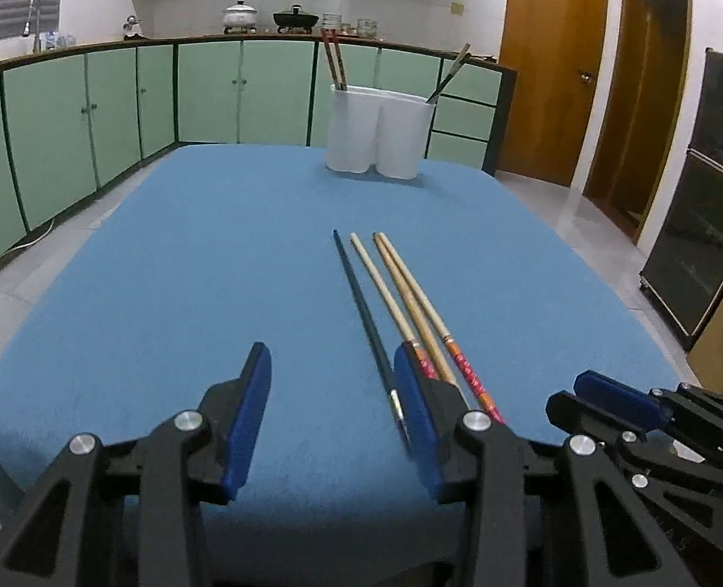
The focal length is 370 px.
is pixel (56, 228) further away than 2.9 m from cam no
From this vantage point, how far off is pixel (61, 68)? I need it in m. 0.895
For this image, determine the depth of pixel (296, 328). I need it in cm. 24.9
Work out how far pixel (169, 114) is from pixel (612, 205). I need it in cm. 345.1
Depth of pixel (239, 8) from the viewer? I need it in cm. 173.6
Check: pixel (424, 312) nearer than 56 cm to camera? yes
